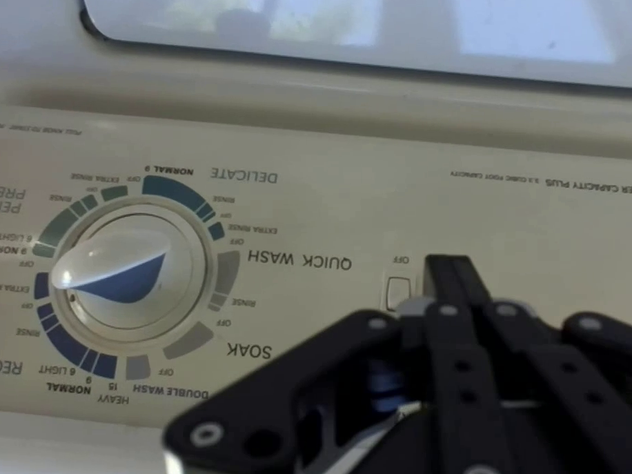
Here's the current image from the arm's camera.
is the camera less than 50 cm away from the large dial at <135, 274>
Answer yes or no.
Yes.
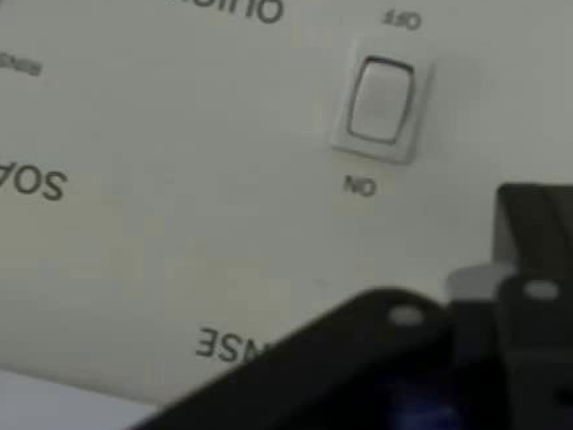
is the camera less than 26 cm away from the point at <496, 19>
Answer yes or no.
Yes.
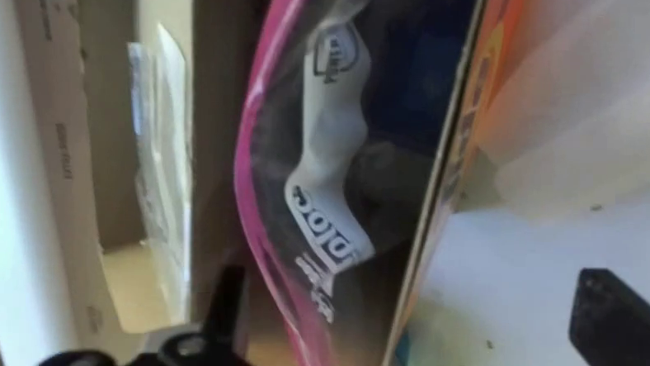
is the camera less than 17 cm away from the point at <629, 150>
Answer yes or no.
No.
